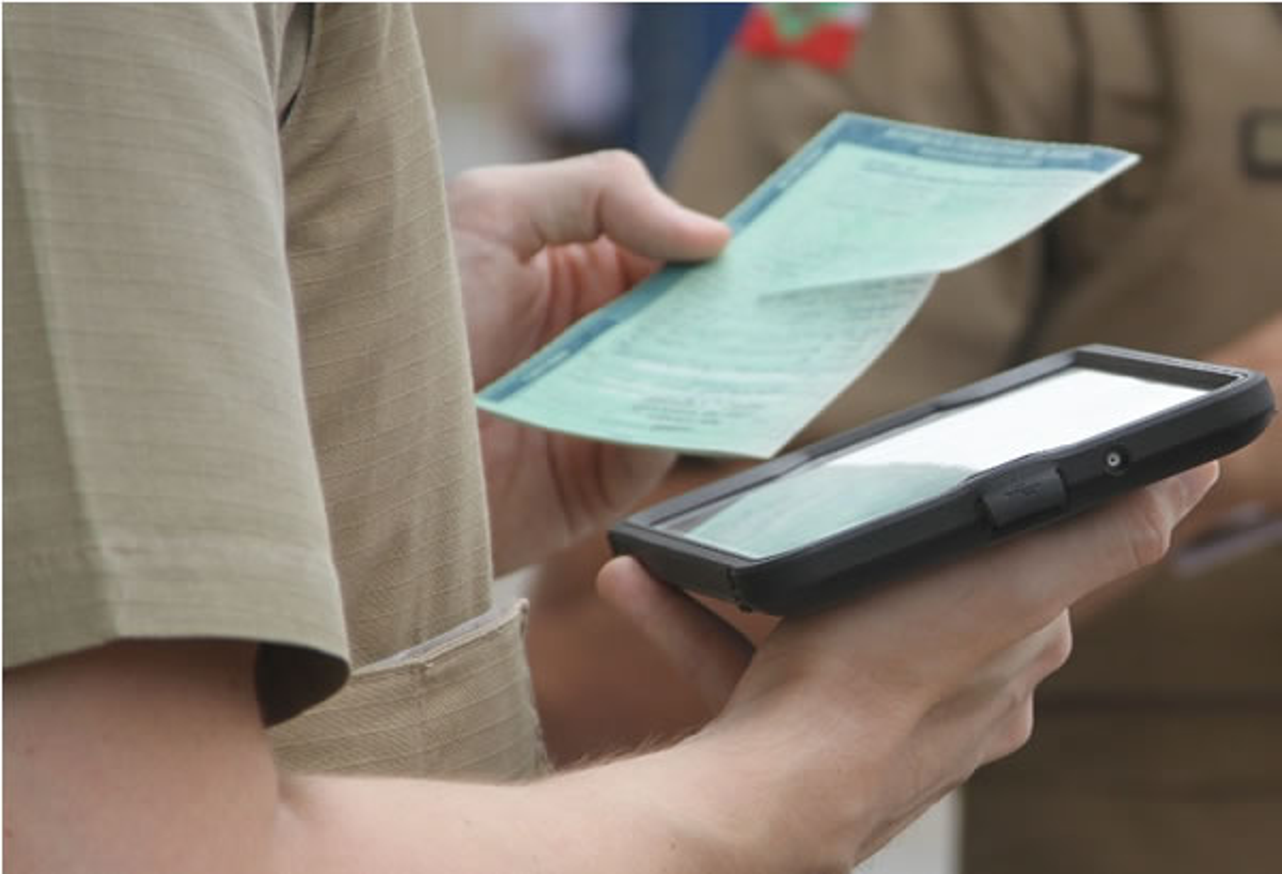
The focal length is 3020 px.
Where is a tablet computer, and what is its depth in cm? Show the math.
Location: (949, 475)
Edge pixels: (616, 552), (1263, 379)
Size in pixels = √((1263 − 616)² + (552 − 379)²) = 670 px
Actual size ≈ 19.1 cm
Distance from the camera = focal length × actual size ÷ size in pixels = 3020 × 19.1 ÷ 670 = 86.1 cm
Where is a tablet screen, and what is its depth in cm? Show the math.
Location: (924, 458)
Edge pixels: (659, 526), (1206, 389)
Size in pixels = √((1206 − 659)² + (526 − 389)²) = 564 px
Actual size ≈ 16.6 cm
Distance from the camera = focal length × actual size ÷ size in pixels = 3020 × 16.6 ÷ 564 = 88.9 cm
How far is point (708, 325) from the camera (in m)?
1.113
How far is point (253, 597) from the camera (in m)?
0.701
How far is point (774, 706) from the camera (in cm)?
86.4
